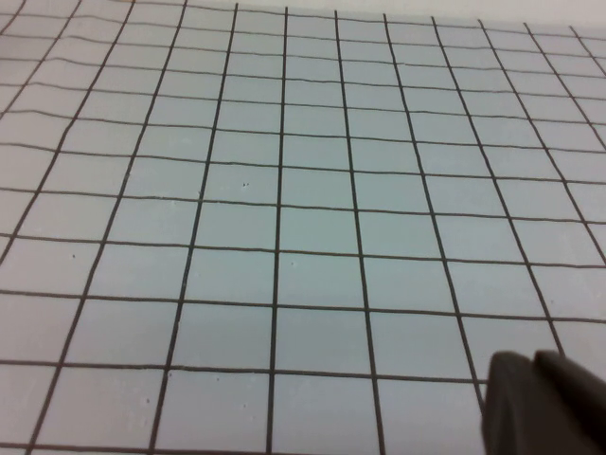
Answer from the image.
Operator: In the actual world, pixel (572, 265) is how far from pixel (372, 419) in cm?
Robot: 16.9 cm
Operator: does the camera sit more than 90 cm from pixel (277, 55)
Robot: no
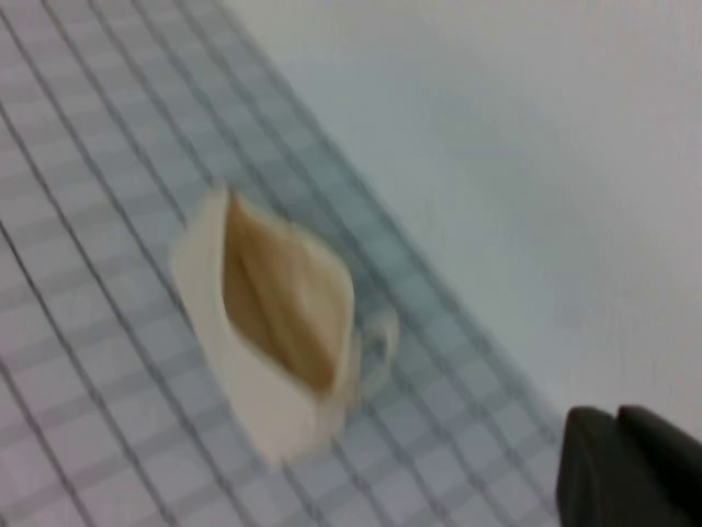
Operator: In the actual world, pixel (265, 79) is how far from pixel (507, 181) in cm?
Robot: 32.2 cm
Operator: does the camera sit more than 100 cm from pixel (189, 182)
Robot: no
